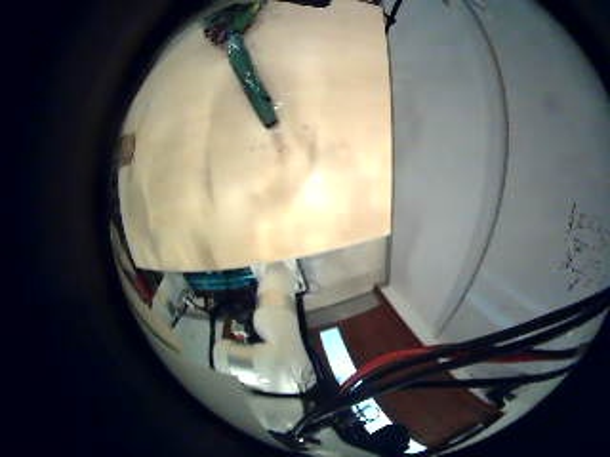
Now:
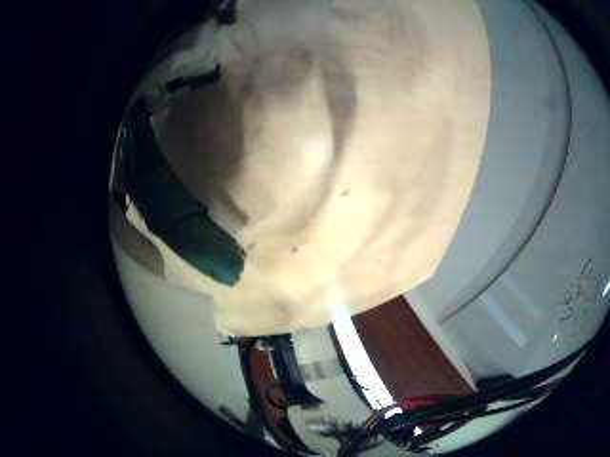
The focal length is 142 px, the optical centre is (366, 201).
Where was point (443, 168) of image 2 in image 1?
[356, 126]
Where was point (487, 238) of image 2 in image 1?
[459, 227]
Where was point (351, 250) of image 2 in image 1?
[307, 162]
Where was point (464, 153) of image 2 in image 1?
[371, 120]
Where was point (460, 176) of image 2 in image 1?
[373, 133]
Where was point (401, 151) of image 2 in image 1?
[329, 115]
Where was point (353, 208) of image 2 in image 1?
[308, 136]
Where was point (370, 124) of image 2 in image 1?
[315, 105]
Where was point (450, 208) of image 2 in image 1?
[373, 154]
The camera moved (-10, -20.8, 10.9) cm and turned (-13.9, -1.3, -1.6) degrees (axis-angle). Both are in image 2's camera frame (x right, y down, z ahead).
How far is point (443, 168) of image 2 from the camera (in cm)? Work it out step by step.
In image 1: (356, 126)
Lens distortion: too large to triangulate
Depth ≈ 15.1 cm
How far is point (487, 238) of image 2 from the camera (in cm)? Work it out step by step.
In image 1: (459, 227)
Lens distortion: too large to triangulate
Depth ≈ 58.8 cm
